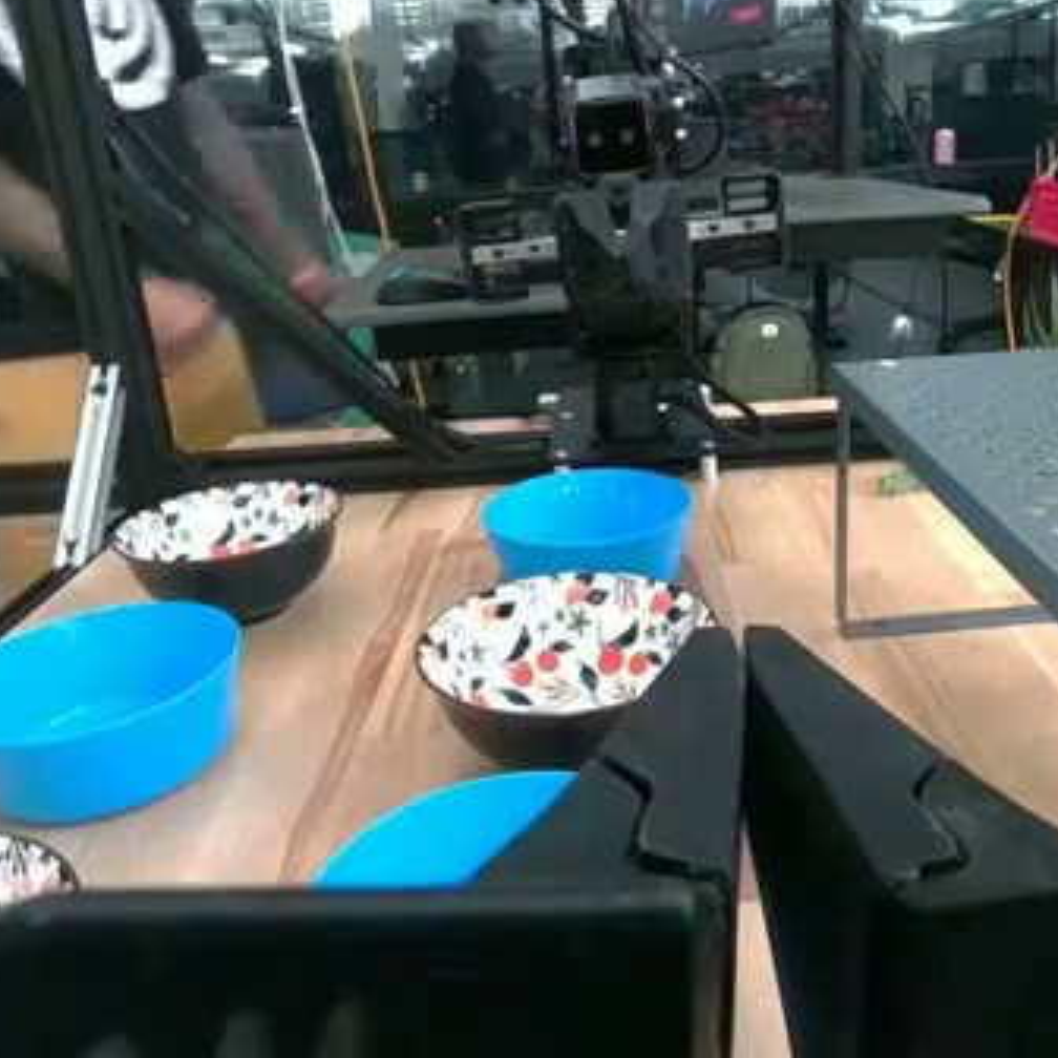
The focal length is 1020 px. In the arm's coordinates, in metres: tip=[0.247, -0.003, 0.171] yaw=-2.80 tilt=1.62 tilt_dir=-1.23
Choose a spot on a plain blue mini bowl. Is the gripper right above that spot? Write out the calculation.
Plain blue mini bowl: at (436, 839)
Where the gripper would land: (764, 1049)
Gap right in the picture ≈ -0.088 m
Gap up in the picture ≈ 0.174 m
Picture right, in the arm's axes = (cos(yaw), sin(yaw)) = (cos(-2.80), sin(-2.80)) = (-0.942, -0.335)
Picture up, in the arm's axes = (-sin(yaw), cos(yaw)) = (0.335, -0.942)
Move = gap right · picture right + gap up · picture up = -0.088 · (-0.942, -0.335) + 0.174 · (0.335, -0.942) = (0.141, -0.134) m
New position = tip + move = (0.247, -0.003) + (0.141, -0.134) = (0.388, -0.137) m
Length of the move = √(0.141² + (-0.134)²) = 0.195 m
Lined up (within 0.02 m)? 0.195 ≥ 0.02, so no
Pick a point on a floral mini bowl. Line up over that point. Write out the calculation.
Floral mini bowl: at (549, 650)
Where the gripper would land: (764, 1049)
Gap right in the picture ≈ -0.066 m
Gap up in the picture ≈ 0.319 m
Picture right, in the arm's axes = (cos(yaw), sin(yaw)) = (cos(-2.80), sin(-2.80)) = (-0.942, -0.335)
Picture up, in the arm's axes = (-sin(yaw), cos(yaw)) = (0.335, -0.942)
Move = gap right · picture right + gap up · picture up = -0.066 · (-0.942, -0.335) + 0.319 · (0.335, -0.942) = (0.169, -0.278) m
New position = tip + move = (0.247, -0.003) + (0.169, -0.278) = (0.416, -0.281) m
Length of the move = √(0.169² + (-0.278)²) = 0.325 m
Lined up before the move (within 0.02 m)? 0.325 ≥ 0.02, so no
